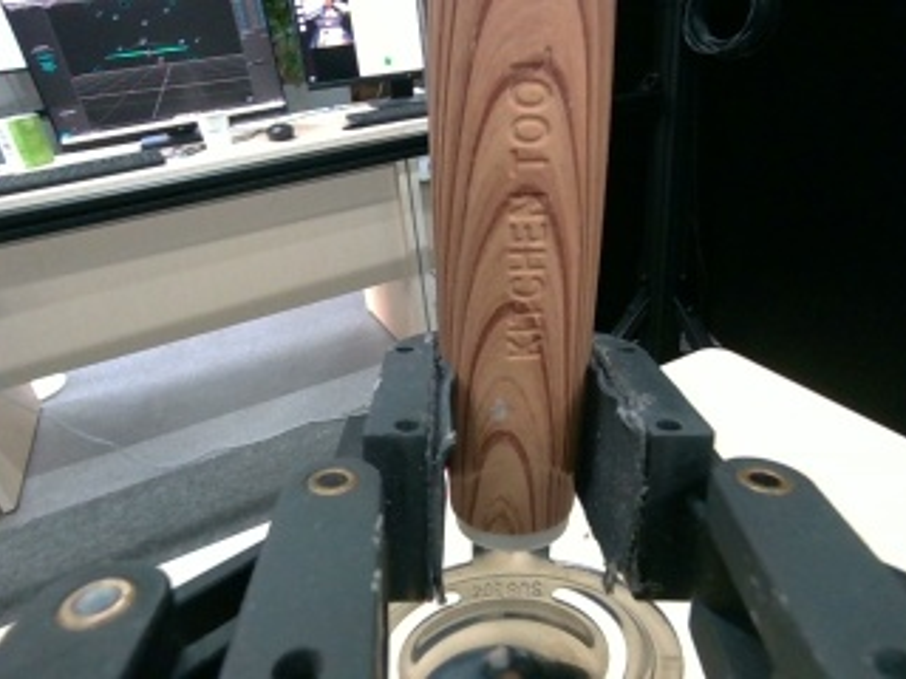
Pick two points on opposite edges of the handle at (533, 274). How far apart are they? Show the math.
Real span ~ 2.4 cm
Opposite edges: (437, 274), (598, 274)
Span in the image = 598 - 437 = 161 px
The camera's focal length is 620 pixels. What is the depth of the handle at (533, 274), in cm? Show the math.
Distance from the camera = focal length * real span / span in the image = 620 * 2.4 / 161 = 9.2 cm
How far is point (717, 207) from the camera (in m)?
1.32
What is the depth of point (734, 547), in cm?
6.5
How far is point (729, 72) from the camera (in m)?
1.19
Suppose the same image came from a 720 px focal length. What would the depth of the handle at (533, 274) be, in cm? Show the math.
Distance from the camera = focal length * real span / span in the image = 720 * 2.4 / 161 = 10.7 cm
